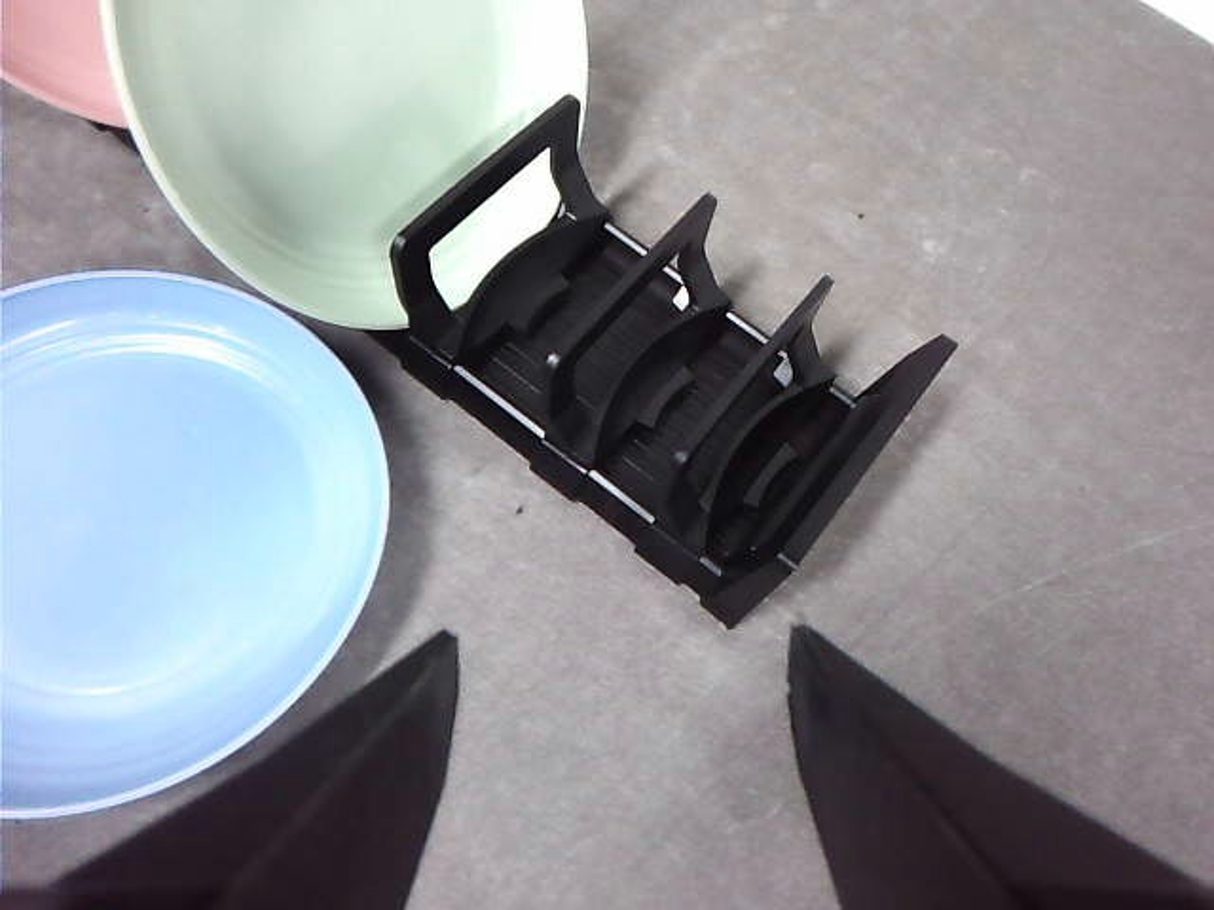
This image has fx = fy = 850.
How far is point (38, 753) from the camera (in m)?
0.277
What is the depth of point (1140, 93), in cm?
51.6
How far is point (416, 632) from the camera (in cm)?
32.6
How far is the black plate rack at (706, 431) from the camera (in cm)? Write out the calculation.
True size ≈ 18.0 cm
Edge pixels: (444, 195), (849, 490)
Size in the image = √((849 − 444)² + (490 − 195)²) = 501 px
Distance = focal length × true size / size in the image = 850 × 18.0 / 501 = 30.5 cm
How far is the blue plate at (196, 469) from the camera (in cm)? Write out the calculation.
True size ≈ 18.2 cm
Edge pixels: (194, 279), (194, 772)
Size in the image = 772 − 279 = 493 px
Distance = focal length × true size / size in the image = 850 × 18.2 / 493 = 31.4 cm
